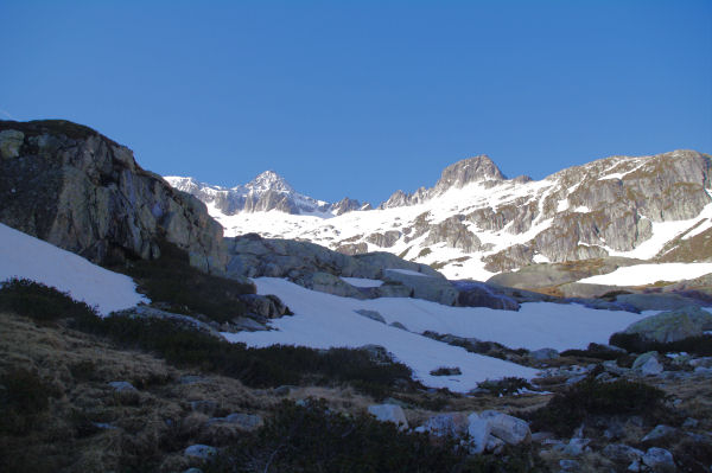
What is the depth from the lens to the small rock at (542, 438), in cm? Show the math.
Opposite edges: (531, 437), (554, 437)
True size across the line of sight: about 34.1 cm
Size in pixels = 554 - 531 = 23 px
Focal length: about 390 px
Depth = focal length * true size / size in pixels = 390 * 34.1 / 23 = 578.2 cm
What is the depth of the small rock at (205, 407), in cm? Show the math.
Opposite edges: (189, 403), (216, 409)
True size across the line of sight: about 40.2 cm
Size in pixels = sqrt((216 - 189)^2 + (409 - 403)^2) = 28 px
Depth = focal length * true size / size in pixels = 390 * 40.2 / 28 = 559.9 cm
